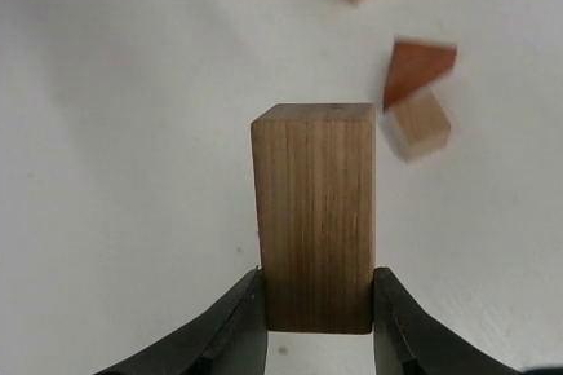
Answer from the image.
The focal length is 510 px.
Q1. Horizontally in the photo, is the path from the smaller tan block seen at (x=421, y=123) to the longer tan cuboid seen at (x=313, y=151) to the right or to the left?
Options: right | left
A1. left

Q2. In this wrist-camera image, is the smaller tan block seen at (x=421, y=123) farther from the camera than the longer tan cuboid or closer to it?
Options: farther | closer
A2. farther

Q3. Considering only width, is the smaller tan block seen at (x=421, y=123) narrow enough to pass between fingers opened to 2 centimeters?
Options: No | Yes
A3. No

